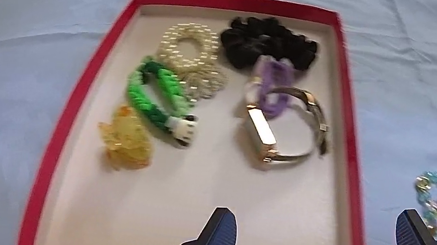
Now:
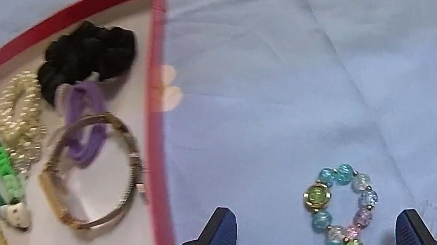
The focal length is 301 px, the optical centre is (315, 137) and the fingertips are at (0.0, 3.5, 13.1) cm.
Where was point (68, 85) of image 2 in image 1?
[268, 58]
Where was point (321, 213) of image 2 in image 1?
[425, 192]
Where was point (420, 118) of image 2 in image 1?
out of view
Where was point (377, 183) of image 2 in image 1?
out of view
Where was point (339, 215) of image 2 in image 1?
[432, 197]
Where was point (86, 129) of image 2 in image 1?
[275, 95]
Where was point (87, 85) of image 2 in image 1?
[284, 66]
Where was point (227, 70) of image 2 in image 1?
[374, 98]
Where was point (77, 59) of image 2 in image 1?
[281, 44]
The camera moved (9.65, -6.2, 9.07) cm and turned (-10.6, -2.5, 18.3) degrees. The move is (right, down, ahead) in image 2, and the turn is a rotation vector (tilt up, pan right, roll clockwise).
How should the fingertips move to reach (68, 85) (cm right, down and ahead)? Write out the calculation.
In image 1: (268, 58)
Lens distortion: too large to triangulate
Depth ≈ 13.6 cm
Right of the camera ≈ -15.1 cm
Down from the camera ≈ -3.2 cm
From the fingertips = (right, down, depth) − fingertips = (-15.1, -3.2, 13.6) − (0.0, 3.5, 13.1) = (-15.1, -6.7, 0.5) cm
Would the fingertips close on that exact spot? no
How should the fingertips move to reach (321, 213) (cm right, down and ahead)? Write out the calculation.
In image 1: (425, 192)
Lens distortion: too large to triangulate
Depth ≈ 13.6 cm
Right of the camera = (x − centre x) × depth / focal length = (321 − 315) × 13.6 / 301 = 0.3 cm
Down from the camera = (y − centre y) × depth / focal length = (213 − 137) × 13.6 / 301 = 3.4 cm
From the fingertips = (right, down, depth) − fingertips = (0.3, 3.4, 13.6) − (0.0, 3.5, 13.1) = (0.3, -0.1, 0.5) cm
Would the fingertips close on that exact spot? maybe
